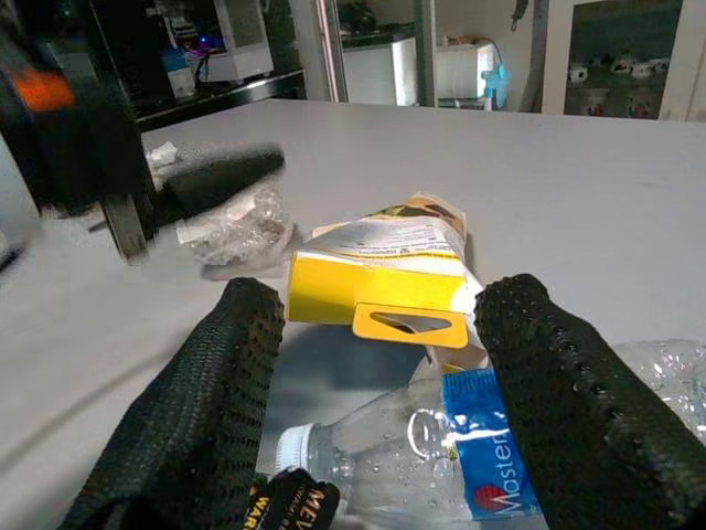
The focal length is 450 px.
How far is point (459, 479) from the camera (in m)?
0.150
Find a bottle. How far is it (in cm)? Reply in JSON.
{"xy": [427, 453], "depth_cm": 15.7}
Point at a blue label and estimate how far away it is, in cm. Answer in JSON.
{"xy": [499, 488], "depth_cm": 14.0}
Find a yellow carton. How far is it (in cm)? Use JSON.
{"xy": [386, 273], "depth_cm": 20.4}
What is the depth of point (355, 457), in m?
0.174
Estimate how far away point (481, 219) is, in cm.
35.5
